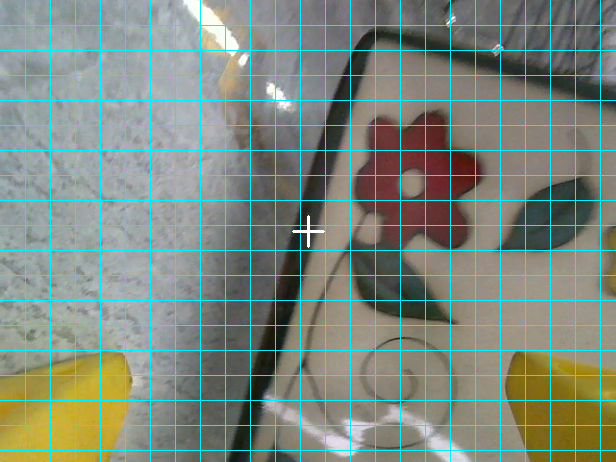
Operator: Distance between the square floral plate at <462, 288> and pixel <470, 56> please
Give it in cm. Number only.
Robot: 6.8
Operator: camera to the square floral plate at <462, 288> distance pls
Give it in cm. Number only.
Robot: 11.5
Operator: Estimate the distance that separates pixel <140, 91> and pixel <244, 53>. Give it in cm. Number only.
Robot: 3.2
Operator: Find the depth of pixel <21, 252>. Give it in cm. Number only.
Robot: 7.6
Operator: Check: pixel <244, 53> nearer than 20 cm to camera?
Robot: Yes.
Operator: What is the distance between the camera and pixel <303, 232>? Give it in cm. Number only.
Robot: 11.1
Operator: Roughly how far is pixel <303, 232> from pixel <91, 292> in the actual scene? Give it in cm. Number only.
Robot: 5.6
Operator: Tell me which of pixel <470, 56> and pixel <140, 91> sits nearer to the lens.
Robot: pixel <140, 91>
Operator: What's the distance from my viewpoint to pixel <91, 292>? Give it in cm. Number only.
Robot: 8.8
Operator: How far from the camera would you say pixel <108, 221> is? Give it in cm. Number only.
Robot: 8.7
